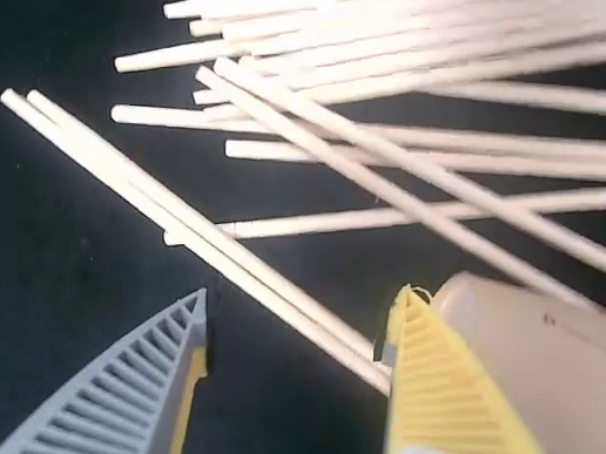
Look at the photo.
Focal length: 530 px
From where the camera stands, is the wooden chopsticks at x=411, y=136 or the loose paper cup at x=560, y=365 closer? loose paper cup
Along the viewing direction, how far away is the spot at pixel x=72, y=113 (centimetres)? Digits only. 17.6
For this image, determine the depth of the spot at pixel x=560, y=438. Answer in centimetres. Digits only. 14.4
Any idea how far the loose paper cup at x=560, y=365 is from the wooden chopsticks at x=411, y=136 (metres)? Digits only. 0.082
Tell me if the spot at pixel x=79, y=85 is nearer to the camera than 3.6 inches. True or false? false
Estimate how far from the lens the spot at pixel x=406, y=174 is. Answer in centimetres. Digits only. 18.7
